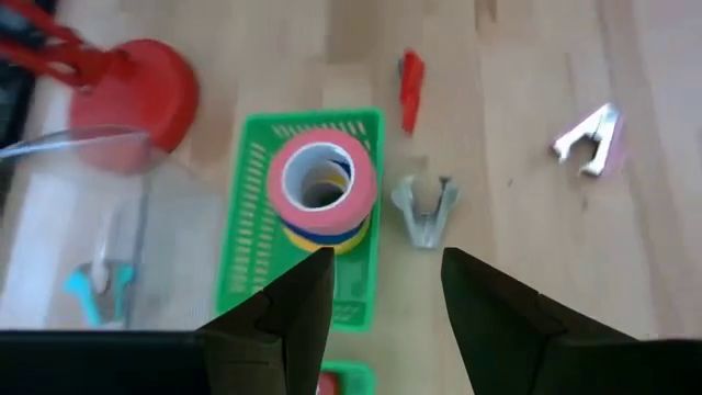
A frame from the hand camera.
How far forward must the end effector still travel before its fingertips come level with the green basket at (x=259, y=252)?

160mm

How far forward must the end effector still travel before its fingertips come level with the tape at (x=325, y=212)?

90mm

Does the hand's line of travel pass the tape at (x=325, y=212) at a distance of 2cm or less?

no

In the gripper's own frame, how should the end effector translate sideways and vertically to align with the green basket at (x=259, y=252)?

88mm to the left; 82mm down

